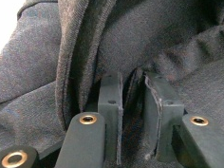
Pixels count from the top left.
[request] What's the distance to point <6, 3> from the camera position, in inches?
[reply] 6.5 in
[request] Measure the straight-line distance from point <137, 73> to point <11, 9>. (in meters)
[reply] 0.119 m
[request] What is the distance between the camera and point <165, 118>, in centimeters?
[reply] 7.3 cm
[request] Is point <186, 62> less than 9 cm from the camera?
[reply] no
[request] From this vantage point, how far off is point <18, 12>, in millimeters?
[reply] 155 mm
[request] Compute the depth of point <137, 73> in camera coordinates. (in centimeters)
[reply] 11.1 cm
